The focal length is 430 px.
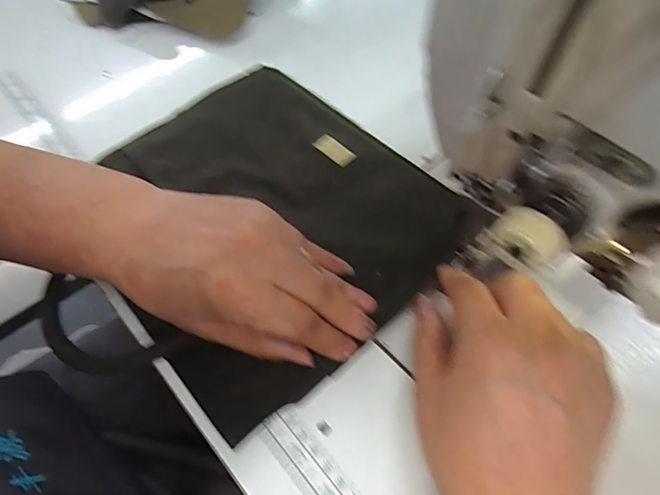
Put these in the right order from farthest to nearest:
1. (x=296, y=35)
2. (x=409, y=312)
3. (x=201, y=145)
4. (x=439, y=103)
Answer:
(x=296, y=35), (x=201, y=145), (x=409, y=312), (x=439, y=103)

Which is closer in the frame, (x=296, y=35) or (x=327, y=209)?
(x=327, y=209)

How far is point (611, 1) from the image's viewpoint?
0.112 m

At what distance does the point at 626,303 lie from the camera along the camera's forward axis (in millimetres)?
267

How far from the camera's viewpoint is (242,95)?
1.194 feet

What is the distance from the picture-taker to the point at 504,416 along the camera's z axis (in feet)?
0.583

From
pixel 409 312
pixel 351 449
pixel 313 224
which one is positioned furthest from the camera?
pixel 313 224

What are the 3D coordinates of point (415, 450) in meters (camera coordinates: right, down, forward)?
(0.045, 0.107, 0.225)

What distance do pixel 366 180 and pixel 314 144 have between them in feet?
0.171

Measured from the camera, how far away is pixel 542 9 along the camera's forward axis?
125 millimetres

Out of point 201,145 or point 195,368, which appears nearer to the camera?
point 195,368

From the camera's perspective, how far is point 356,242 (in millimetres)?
292

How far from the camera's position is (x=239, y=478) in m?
0.216

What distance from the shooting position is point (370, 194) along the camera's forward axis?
31.3 cm

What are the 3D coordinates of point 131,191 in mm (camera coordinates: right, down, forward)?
(-106, -30, 222)

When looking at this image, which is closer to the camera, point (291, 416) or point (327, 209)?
point (291, 416)

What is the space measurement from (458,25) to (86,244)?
0.192 meters

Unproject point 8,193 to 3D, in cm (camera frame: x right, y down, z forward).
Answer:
(-16.2, -2.7, 20.8)

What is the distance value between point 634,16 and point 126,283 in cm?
21.5

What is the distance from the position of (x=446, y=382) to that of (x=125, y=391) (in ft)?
0.825

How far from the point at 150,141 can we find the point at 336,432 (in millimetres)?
258

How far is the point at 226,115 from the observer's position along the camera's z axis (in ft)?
1.152

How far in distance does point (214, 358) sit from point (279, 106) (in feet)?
0.687
